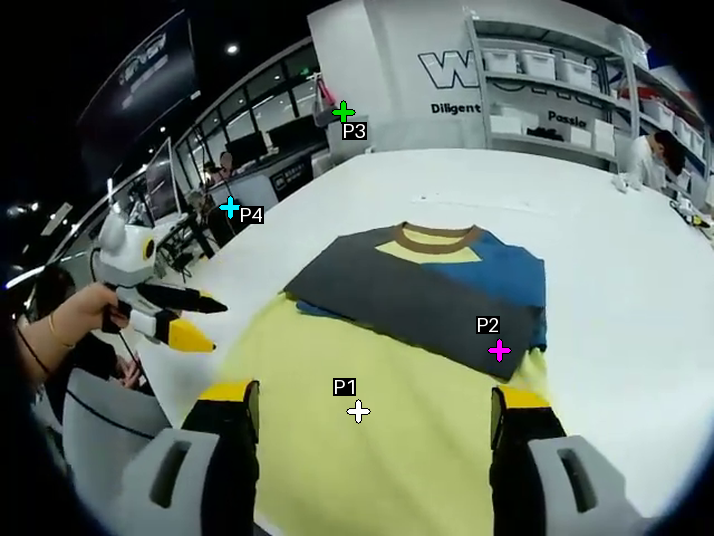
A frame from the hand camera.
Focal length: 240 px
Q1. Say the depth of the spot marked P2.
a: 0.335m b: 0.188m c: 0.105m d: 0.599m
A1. b

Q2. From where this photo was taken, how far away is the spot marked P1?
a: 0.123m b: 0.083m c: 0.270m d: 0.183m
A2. d

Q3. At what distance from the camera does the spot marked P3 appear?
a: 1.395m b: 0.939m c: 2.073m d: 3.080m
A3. c

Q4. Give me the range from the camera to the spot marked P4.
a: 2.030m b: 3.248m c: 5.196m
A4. a

